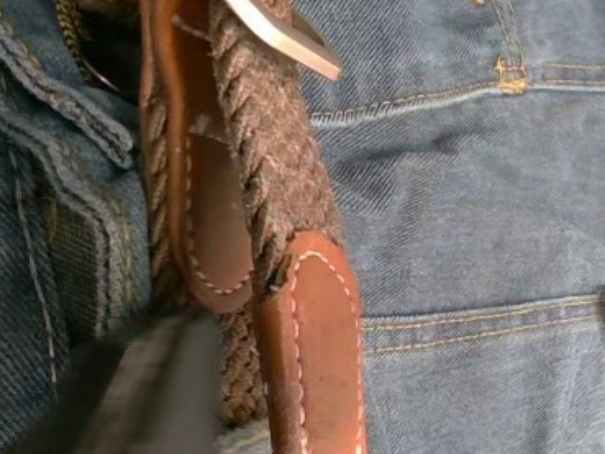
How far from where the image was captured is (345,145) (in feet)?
0.587

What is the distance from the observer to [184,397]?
75mm

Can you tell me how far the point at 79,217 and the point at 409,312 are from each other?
11.5cm

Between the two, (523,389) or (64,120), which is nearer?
(64,120)

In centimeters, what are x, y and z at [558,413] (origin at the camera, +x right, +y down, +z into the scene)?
(10.2, 7.4, 24.7)

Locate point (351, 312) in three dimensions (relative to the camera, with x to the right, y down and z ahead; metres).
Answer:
(0.008, 0.014, 0.103)

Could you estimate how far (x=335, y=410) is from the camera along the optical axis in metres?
0.100

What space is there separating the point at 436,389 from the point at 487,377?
0.027 m

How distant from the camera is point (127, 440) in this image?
0.204ft

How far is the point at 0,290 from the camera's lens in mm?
113

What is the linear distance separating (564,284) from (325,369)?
0.581 ft

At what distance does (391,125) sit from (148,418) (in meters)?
0.140

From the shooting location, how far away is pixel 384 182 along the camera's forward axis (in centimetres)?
18.8

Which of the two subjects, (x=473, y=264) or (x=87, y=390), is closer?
(x=87, y=390)

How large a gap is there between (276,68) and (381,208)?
0.278 feet

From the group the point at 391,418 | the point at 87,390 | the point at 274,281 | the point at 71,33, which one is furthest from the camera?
the point at 391,418

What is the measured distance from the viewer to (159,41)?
0.103 meters

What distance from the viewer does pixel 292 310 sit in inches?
3.71

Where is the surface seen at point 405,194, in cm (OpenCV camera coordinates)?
(3.1, -1.0, 19.3)

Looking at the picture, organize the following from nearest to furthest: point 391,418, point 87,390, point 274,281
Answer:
point 87,390 < point 274,281 < point 391,418

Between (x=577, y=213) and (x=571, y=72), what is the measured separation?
0.056m

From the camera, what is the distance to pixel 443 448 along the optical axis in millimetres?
205
